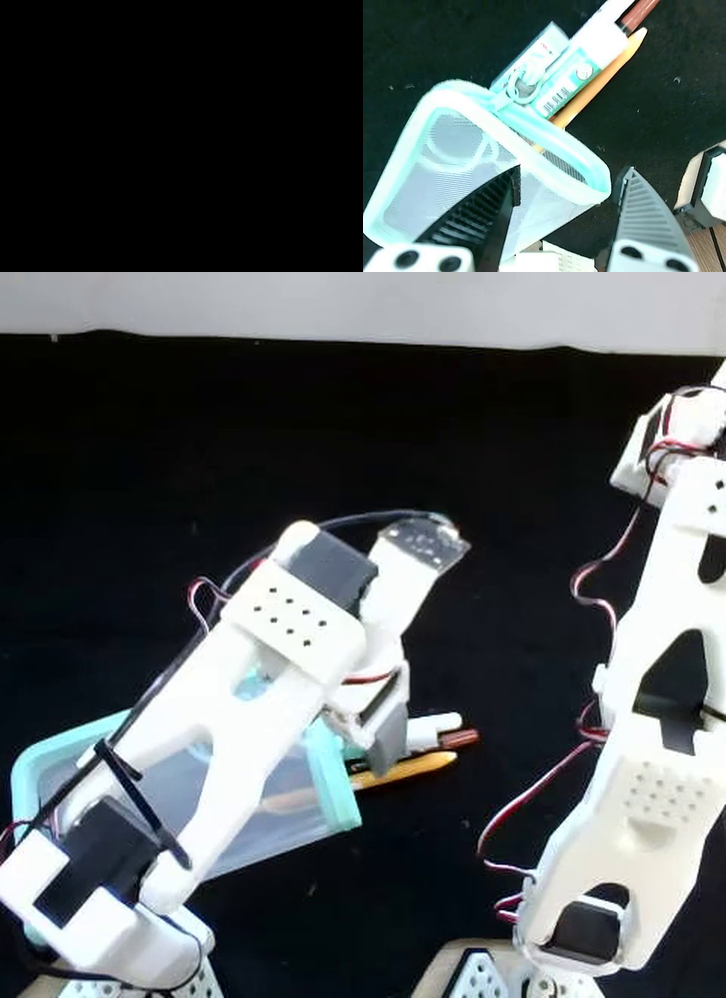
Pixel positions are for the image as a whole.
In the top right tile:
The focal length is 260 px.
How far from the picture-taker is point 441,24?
0.547 ft

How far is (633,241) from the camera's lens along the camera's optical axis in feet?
0.259

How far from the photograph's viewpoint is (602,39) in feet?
0.465

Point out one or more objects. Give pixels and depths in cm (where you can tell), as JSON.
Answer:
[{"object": "brown pen", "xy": [642, 10], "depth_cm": 14.6}, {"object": "white marker", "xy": [613, 9], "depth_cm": 14.0}, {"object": "zipper pull ring", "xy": [519, 87]}]

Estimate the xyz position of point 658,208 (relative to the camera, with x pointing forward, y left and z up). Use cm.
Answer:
(9.8, -4.4, -2.8)

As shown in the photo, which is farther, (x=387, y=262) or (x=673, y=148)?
(x=673, y=148)

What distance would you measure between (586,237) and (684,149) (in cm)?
12.6

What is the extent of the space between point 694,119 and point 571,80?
108mm

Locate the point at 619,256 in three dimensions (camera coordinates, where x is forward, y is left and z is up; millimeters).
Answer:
(74, -22, -35)

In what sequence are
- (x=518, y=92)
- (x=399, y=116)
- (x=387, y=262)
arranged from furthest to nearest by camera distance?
(x=399, y=116), (x=518, y=92), (x=387, y=262)

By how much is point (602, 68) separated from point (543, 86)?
0.117 ft

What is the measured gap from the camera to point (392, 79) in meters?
0.186

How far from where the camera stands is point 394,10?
164mm

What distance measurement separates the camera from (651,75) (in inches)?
7.02

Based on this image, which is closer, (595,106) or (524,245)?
(595,106)

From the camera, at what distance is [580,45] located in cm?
14.5

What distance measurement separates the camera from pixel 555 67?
15.2cm
